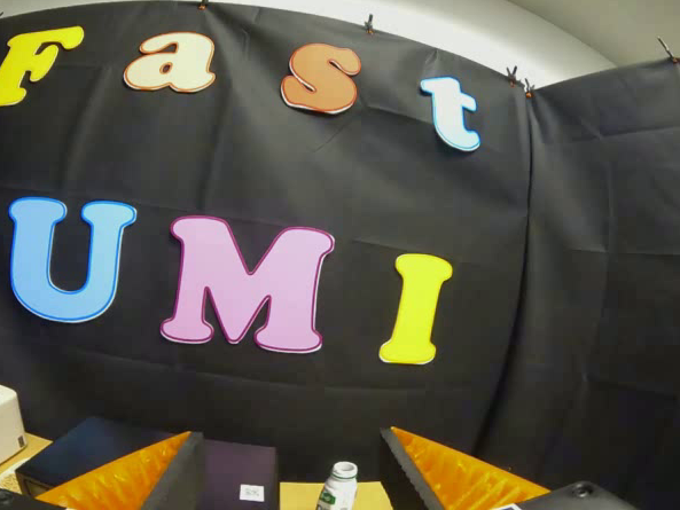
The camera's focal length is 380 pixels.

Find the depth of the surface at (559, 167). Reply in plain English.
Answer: Its depth is about 0.978 m.
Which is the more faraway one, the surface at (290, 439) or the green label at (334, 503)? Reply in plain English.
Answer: I think the surface at (290, 439).
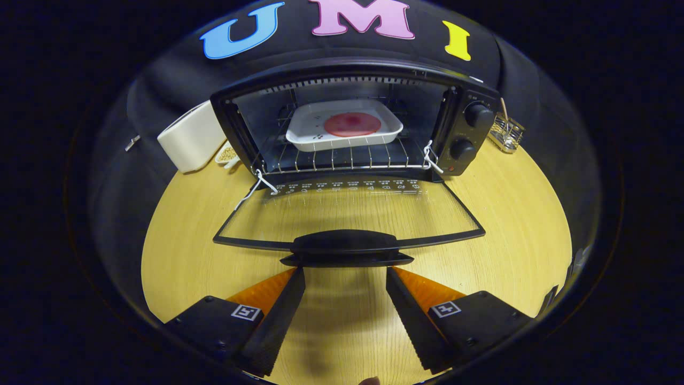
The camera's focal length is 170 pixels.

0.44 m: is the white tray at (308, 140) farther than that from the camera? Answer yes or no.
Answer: No
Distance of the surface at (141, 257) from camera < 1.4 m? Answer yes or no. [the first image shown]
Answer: Yes
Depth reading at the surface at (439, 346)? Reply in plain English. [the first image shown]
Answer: Somewhere near 0.914 m.
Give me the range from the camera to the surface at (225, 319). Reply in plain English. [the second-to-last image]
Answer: Somewhere near 0.774 m.
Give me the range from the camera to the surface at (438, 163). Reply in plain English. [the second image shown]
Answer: It's roughly 0.223 m from the lens.
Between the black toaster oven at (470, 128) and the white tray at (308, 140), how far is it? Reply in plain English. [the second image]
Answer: My estimate is 0.210 m.
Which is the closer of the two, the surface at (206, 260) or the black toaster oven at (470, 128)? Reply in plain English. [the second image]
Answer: The black toaster oven at (470, 128) sits closer.
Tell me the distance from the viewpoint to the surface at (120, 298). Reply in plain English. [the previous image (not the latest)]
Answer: Roughly 0.714 m from the viewpoint.
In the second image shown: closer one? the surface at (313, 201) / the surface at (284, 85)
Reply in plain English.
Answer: Should be the surface at (284, 85).
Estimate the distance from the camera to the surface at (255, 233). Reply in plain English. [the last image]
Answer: Estimated at 0.220 m.
